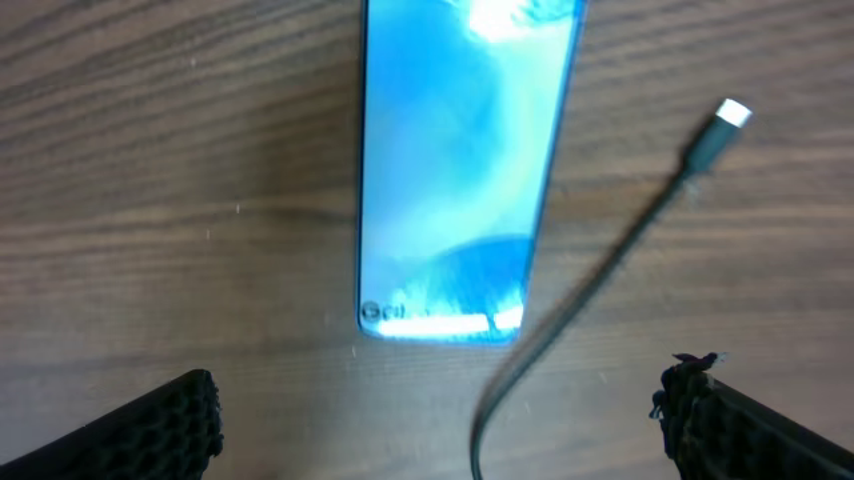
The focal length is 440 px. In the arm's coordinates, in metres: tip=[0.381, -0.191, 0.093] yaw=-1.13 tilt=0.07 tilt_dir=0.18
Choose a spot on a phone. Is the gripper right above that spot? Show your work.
Phone: pixel (467, 66)
Where the gripper would land: (422, 235)
Error right in the image ≈ 0.016 m
Error up in the image ≈ 0.067 m
Image right, in the arm's axes = (cos(yaw), sin(yaw)) = (cos(-1.13), sin(-1.13)) = (0.427, -0.904)
Image up, in the arm's axes = (-sin(yaw), cos(yaw)) = (0.904, 0.427)
Move = error right × image right + error up × image up = 0.016 × (0.427, -0.904) + 0.067 × (0.904, 0.427) = (0.067, 0.014) m
Target = tip + move = (0.381, -0.191) + (0.067, 0.014) = (0.448, -0.177) m
Length of the move = √(0.067² + 0.014²) = 0.068 m
Lined up (within 0.02 m)? 0.068 ≥ 0.02, so no
